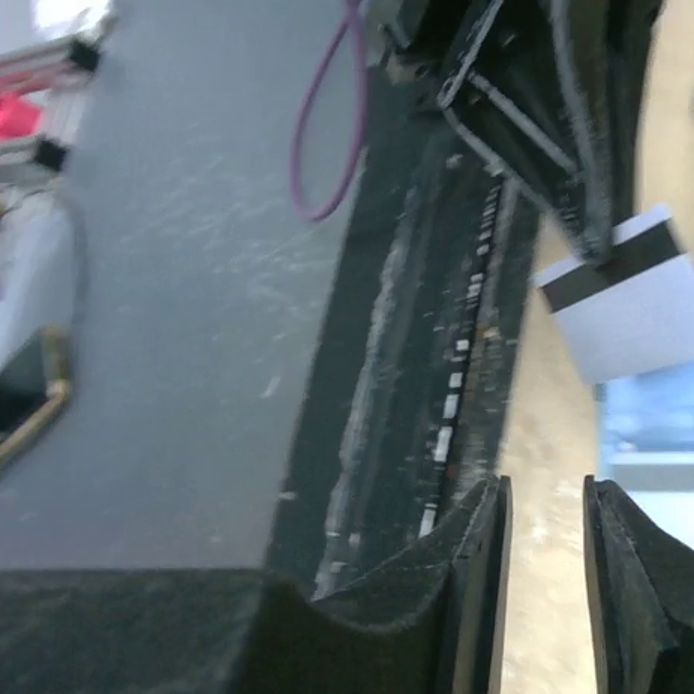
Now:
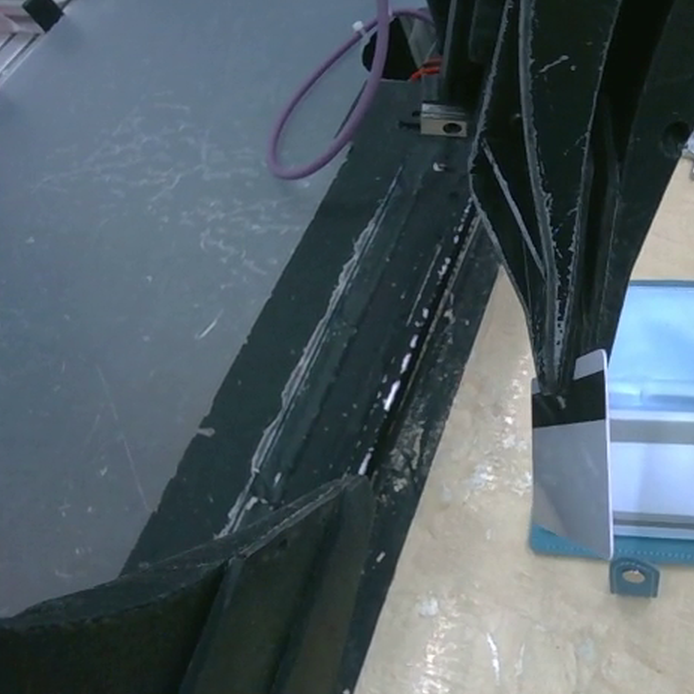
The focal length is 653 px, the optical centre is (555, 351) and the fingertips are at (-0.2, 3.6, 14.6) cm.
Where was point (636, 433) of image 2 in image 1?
[693, 481]
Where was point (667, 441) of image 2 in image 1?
out of view
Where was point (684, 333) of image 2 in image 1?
out of view
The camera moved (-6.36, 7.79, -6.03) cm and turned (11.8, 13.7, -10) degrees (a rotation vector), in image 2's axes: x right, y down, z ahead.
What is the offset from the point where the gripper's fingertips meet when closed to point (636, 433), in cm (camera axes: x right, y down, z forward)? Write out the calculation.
Match in image 1: (693, 481)
Lens distortion: small
Corrected for the turn = (693, 481) rotated by (-11.8, -13.7, 10) degrees = (501, 635)
Disparity in y = 635 - 433 = 202 px
Pixels from centre = 635 - 351 = 284 px
Depth = (focal length * move down - pixels from centre * move ahead) / disparity = (653 * 7.79 - 284 * (-6.03)) / 202 = (5086.87 - (-1712.52)) / 202 = 6799.39 / 202 = 33.7 cm
Right of the camera = (x - centre x) * depth / focal length = (636 - 555) * 33.7 / 653 = 4.2 cm
Down from the camera = (y - centre y) * depth / focal length = (433 - 351) * 33.7 / 653 = 4.2 cm
Offset = (right, down, depth) - fingertips = (4.2, 4.2, 33.7) - (-0.2, 3.6, 14.6) = (4.4, 0.6, 19.1) cm
Between the fingers? no
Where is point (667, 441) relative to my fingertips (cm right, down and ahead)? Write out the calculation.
Match in image 1: out of view, so can't triangulate
Depth ≈ 33.2 cm
Right of the camera = (x - centre x) * depth / focal length = (667 - 555) * 33.2 / 653 = 5.7 cm
Down from the camera = (y - centre y) * depth / focal length = (441 - 351) * 33.2 / 653 = 4.6 cm
Offset = (right, down, depth) - fingertips = (5.7, 4.6, 33.2) - (-0.2, 3.6, 14.6) = (5.9, 1.0, 18.6) cm
Between the fingers? no
